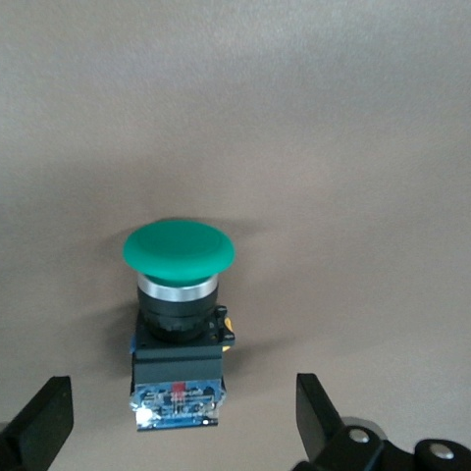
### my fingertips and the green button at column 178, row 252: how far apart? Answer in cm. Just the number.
6.9

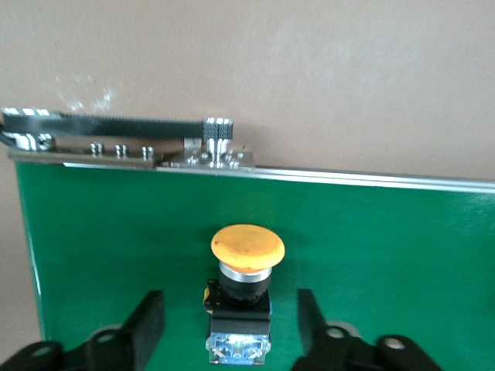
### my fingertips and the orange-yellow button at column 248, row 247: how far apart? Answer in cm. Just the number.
3.2

